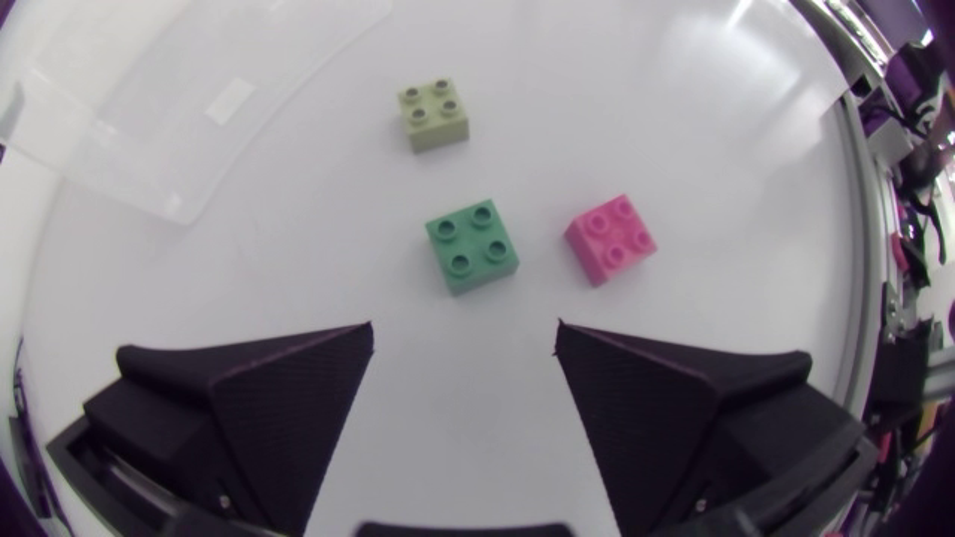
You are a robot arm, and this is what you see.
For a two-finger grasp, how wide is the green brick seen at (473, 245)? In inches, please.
1.2 inches
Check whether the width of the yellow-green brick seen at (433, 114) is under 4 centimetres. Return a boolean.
true
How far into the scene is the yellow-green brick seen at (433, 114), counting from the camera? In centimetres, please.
16.2 centimetres
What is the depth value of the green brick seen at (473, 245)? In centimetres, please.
14.1 centimetres
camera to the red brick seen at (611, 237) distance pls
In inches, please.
5.5 inches
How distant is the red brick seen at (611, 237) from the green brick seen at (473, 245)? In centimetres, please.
6.1 centimetres
